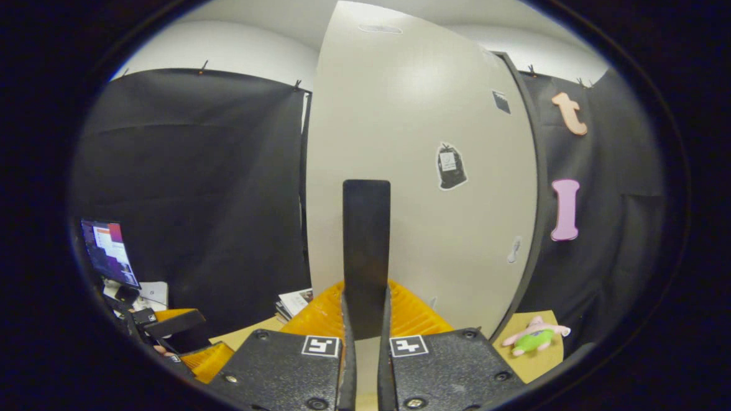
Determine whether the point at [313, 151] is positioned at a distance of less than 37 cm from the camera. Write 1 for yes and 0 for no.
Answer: 1
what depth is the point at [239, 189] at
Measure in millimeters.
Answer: It's 905 mm away.
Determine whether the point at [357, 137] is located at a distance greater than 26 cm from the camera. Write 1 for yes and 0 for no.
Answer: 0
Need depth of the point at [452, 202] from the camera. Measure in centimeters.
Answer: I'd estimate 16.1 cm.
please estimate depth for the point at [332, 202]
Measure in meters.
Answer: Maybe 0.152 m.
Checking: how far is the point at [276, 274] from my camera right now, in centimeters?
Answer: About 84.4 cm.
